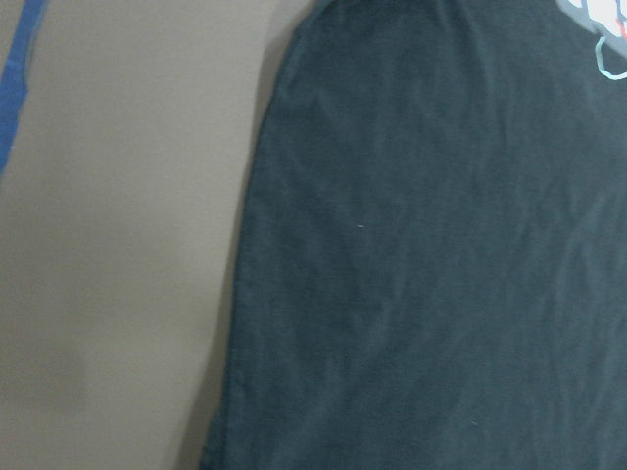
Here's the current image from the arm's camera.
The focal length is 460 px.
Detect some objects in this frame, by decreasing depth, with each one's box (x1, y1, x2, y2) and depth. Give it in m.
dark green cloth: [201, 0, 627, 470]; 0.264 m
blue strip: [0, 0, 46, 175]; 0.177 m

